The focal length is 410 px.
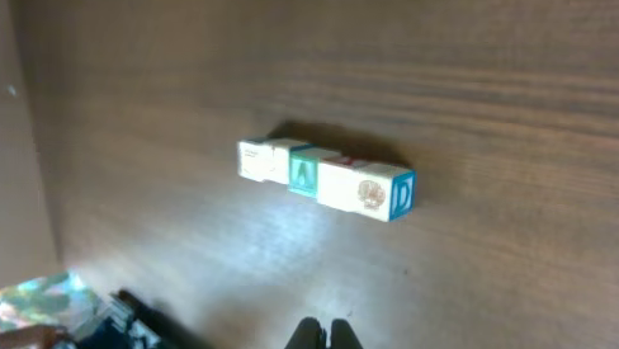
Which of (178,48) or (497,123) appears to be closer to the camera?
(497,123)

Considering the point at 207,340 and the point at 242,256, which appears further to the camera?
the point at 207,340

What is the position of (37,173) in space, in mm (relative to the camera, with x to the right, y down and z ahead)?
(-588, -2, 904)

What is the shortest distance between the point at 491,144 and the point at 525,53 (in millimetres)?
51

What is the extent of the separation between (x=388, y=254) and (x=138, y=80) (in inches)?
15.38

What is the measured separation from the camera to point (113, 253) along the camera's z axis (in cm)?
69.1

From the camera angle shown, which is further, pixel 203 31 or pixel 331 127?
pixel 203 31

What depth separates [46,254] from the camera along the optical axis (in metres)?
0.941

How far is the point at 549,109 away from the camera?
0.213 metres

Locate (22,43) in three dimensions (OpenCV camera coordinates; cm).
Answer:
(-56.6, -25.8, 83.3)

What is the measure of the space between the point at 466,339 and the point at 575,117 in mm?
156

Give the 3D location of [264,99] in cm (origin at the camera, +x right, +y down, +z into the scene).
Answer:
(-3.9, -6.6, 36.7)

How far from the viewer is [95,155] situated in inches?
26.17

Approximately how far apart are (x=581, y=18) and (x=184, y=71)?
14.37 inches

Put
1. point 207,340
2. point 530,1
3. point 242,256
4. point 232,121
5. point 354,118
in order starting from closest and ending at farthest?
1. point 530,1
2. point 354,118
3. point 232,121
4. point 242,256
5. point 207,340

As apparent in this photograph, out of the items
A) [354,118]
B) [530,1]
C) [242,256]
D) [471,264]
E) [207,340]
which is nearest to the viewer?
[530,1]

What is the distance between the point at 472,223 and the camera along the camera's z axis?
252 millimetres

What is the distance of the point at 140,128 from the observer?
0.543 m

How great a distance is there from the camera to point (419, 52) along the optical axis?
259 mm

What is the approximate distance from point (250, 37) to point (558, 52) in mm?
245

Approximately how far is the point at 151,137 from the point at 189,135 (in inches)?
3.57

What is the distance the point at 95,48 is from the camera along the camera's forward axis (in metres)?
0.595

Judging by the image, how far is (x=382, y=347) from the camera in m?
0.322
